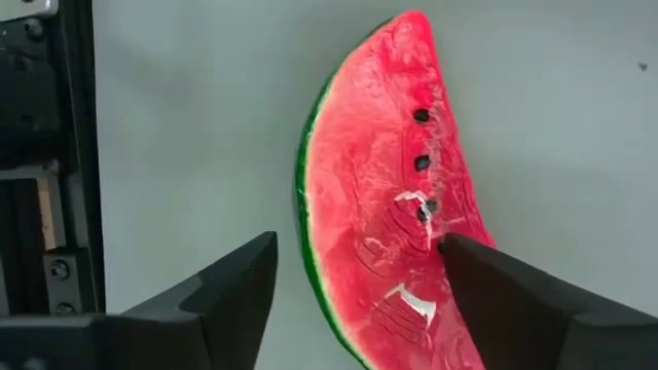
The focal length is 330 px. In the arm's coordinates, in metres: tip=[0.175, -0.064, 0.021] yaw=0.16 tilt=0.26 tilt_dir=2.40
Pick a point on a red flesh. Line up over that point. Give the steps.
Red flesh: at (396, 247)
Where the gripper would land: (362, 246)
Gap right in the picture ~ 0.011 m
Gap up in the picture ~ 0.002 m
Picture right, in the arm's axes = (cos(yaw), sin(yaw)) = (cos(0.16), sin(0.16)) = (0.987, 0.159)
Picture up, in the arm's axes = (-sin(yaw), cos(yaw)) = (-0.159, 0.987)
Move = gap right * picture right + gap up * picture up = 0.011 * (0.987, 0.159) + 0.002 * (-0.159, 0.987) = (0.011, 0.004) m
New position = tip + move = (0.175, -0.064) + (0.011, 0.004) = (0.186, -0.060) m
Distance to move = sqrt(0.011**2 + 0.004**2) = 0.012 m
Lined up before the move (within 0.02 m)? 0.012 < 0.02, so yes
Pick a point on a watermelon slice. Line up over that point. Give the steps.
Watermelon slice: at (380, 195)
Where the gripper would land: (362, 246)
Gap right in the picture ~ 0.006 m
Gap up in the picture ~ 0.018 m
Picture right, in the arm's axes = (cos(yaw), sin(yaw)) = (cos(0.16), sin(0.16)) = (0.987, 0.159)
Picture up, in the arm's axes = (-sin(yaw), cos(yaw)) = (-0.159, 0.987)
Move = gap right * picture right + gap up * picture up = 0.006 * (0.987, 0.159) + 0.018 * (-0.159, 0.987) = (0.003, 0.019) m
New position = tip + move = (0.175, -0.064) + (0.003, 0.019) = (0.178, -0.045) m
Distance to move = sqrt(0.003**2 + 0.019**2) = 0.019 m
Lined up before the move (within 0.02 m)? 0.019 < 0.02, so yes
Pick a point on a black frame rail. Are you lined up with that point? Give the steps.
Black frame rail: at (46, 154)
Where the gripper would land: (362, 246)
Gap right in the picture ~ -0.138 m
Gap up in the picture ~ 0.029 m
Picture right, in the arm's axes = (cos(yaw), sin(yaw)) = (cos(0.16), sin(0.16)) = (0.987, 0.159)
Picture up, in the arm's axes = (-sin(yaw), cos(yaw)) = (-0.159, 0.987)
Move = gap right * picture right + gap up * picture up = -0.138 * (0.987, 0.159) + 0.029 * (-0.159, 0.987) = (-0.141, 0.007) m
New position = tip + move = (0.175, -0.064) + (-0.141, 0.007) = (0.034, -0.057) m
Distance to move = sqrt((-0.141)**2 + 0.007**2) = 0.141 m
Lined up (within 0.02 m)? 0.141 >= 0.02, so no
